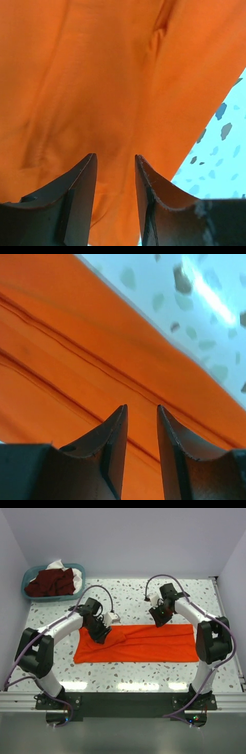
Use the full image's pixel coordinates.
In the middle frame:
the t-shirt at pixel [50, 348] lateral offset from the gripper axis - 8.6 cm left.
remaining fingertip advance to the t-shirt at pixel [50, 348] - 6.6 cm.
